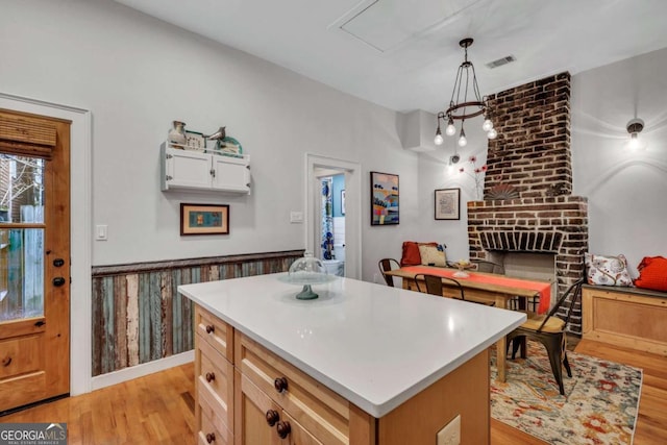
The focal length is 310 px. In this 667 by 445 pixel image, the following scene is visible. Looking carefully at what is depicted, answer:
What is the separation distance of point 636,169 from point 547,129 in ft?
3.12

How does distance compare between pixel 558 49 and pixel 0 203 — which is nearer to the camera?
pixel 0 203

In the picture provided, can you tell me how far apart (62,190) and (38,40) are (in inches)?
40.7

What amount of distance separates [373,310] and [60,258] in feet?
7.56

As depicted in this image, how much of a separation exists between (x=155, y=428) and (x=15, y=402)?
103cm

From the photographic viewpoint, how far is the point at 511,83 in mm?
3939

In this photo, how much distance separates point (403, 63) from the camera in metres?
3.41

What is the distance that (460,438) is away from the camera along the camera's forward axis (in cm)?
94

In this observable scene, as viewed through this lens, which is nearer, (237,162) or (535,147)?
(237,162)

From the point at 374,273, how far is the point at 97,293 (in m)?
3.23

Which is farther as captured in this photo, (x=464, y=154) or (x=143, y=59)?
(x=464, y=154)

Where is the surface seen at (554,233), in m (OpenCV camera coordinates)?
(2.54, 0.13, 3.60)

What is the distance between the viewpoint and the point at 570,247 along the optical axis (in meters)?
3.50

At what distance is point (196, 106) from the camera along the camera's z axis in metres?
2.84

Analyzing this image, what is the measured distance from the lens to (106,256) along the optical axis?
240 cm

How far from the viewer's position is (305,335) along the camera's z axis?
102 centimetres

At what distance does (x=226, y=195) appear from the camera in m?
3.03

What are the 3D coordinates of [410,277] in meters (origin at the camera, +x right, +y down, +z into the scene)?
(0.78, 0.56, 3.19)

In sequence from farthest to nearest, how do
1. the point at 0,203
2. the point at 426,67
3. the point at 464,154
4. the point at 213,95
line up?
the point at 464,154, the point at 426,67, the point at 213,95, the point at 0,203

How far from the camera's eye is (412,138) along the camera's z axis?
4879 millimetres

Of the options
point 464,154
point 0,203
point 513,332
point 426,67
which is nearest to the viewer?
point 0,203

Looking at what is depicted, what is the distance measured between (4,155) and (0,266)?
73 cm

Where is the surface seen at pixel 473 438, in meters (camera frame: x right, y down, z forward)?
(0.46, 0.70, 1.02)
